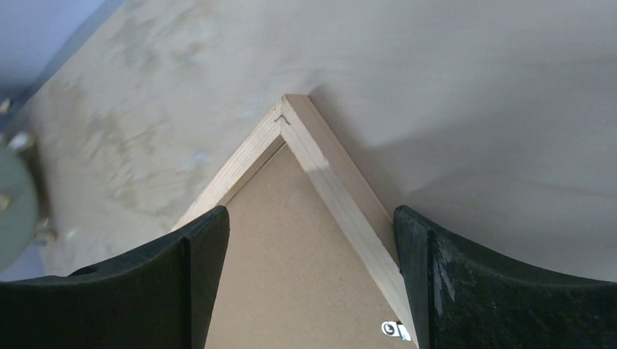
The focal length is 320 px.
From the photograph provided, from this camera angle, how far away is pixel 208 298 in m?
0.121

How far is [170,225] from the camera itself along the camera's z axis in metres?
0.291

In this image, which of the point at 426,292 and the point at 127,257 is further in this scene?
the point at 426,292

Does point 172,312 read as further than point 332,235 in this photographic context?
No

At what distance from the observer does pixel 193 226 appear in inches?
4.47

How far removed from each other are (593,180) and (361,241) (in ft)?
0.294

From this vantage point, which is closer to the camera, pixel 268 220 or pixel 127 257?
pixel 127 257

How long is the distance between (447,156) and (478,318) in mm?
76

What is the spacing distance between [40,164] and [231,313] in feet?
1.488

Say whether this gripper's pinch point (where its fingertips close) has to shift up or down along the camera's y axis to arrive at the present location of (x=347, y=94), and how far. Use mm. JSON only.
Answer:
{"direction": "up", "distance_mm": 58}

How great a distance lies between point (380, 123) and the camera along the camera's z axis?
14.9 cm

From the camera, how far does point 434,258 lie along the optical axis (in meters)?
0.100

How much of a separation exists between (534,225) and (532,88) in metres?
0.052

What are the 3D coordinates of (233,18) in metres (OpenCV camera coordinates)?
(-0.049, -0.098, 0.190)

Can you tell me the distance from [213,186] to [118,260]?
12.7cm

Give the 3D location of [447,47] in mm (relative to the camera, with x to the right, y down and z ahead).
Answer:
(53, -53, 126)

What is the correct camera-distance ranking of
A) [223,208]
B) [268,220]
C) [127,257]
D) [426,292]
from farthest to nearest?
[268,220], [223,208], [426,292], [127,257]

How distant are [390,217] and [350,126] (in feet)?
0.162

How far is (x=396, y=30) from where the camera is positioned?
136mm

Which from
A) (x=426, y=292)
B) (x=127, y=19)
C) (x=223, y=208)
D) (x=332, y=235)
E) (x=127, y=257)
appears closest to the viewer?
(x=127, y=257)

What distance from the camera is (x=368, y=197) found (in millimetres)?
154

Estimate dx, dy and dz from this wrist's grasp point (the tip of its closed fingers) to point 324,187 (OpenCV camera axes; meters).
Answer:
(0.006, -0.011, 0.005)

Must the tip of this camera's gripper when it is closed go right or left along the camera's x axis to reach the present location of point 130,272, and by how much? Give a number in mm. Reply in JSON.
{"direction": "left", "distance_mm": 41}

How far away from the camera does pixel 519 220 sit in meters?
0.123

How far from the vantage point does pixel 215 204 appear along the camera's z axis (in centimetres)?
21.2

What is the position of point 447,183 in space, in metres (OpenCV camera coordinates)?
(0.058, 0.002, 0.137)

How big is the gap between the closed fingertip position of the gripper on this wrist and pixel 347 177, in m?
0.024
